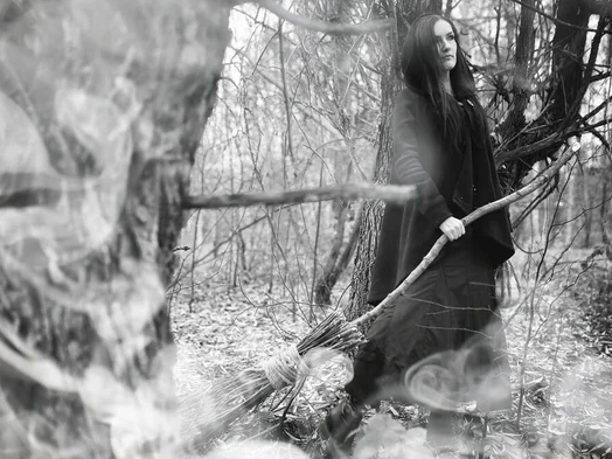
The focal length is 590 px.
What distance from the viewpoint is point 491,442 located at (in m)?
2.71

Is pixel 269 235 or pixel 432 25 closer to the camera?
pixel 432 25

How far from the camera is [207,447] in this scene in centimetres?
235

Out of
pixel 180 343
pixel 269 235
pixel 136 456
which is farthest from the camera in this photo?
pixel 269 235

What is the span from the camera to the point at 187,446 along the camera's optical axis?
2.15 m

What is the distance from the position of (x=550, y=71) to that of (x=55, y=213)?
3.03 m

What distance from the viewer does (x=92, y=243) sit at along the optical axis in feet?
4.24

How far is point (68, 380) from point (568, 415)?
8.57 feet

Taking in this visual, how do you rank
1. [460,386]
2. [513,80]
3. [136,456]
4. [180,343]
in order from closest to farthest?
[136,456] → [460,386] → [513,80] → [180,343]

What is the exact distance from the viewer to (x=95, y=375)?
1.36 m

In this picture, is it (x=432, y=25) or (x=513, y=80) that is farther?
(x=513, y=80)

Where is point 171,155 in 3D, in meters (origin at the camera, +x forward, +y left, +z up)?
(1.33, 0.30, 0.16)

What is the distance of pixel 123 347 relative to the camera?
1.37m

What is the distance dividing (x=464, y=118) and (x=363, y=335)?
1082 mm

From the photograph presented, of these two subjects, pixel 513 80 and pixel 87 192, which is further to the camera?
pixel 513 80

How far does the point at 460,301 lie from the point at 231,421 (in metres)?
1.06

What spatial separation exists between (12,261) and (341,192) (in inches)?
28.9

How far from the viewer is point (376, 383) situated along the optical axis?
94.3 inches

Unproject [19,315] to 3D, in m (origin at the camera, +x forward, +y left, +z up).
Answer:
(1.32, 0.64, -0.19)

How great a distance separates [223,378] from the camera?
2400mm

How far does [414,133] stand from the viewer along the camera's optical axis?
2534mm

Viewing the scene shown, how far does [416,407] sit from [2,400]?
2.21m

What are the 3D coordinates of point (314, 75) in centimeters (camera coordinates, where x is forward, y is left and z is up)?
(388, -6, 101)
